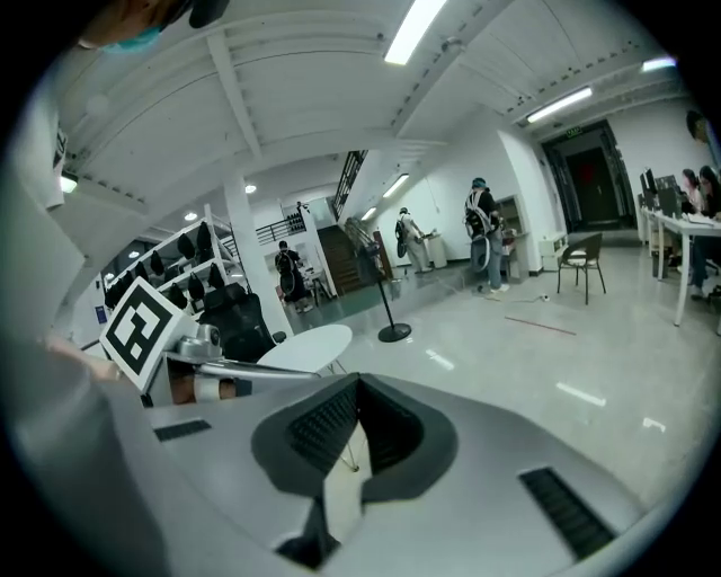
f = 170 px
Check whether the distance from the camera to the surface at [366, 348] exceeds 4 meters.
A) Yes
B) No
B
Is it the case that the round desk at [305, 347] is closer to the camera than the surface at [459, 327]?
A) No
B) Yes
B
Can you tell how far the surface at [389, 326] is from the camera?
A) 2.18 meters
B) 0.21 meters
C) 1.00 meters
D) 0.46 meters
A
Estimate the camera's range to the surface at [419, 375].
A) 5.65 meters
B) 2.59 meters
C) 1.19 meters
C
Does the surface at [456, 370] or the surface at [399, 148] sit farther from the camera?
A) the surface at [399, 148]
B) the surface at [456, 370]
A
